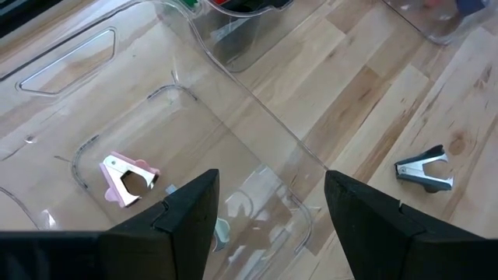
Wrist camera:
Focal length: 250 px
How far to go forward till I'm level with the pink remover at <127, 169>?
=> ~12.2cm
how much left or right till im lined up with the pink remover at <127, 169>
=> left by 13.0cm
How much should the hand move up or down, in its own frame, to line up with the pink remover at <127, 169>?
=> down by 5.2cm
